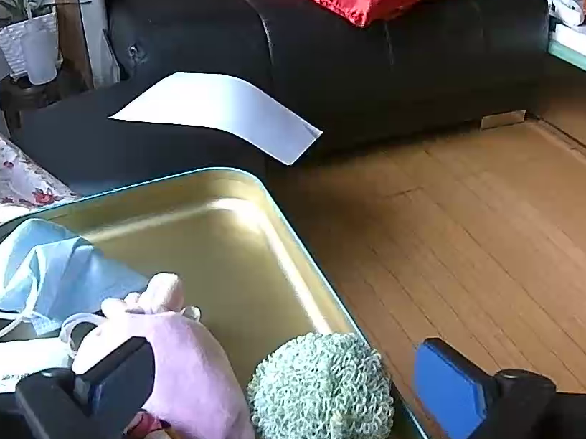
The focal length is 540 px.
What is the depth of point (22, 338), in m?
0.271
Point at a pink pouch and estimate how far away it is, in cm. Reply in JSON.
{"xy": [198, 394], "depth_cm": 19.9}
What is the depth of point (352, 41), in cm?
92.7
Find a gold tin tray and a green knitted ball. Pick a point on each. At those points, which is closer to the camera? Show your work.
Gold tin tray: at (206, 226), depth ≈ 35.9 cm
Green knitted ball: at (321, 392), depth ≈ 19.0 cm
Depths: 19.0 < 35.9
Answer: green knitted ball
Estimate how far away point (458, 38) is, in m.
1.013
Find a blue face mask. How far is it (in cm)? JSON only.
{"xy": [43, 275], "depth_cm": 25.8}
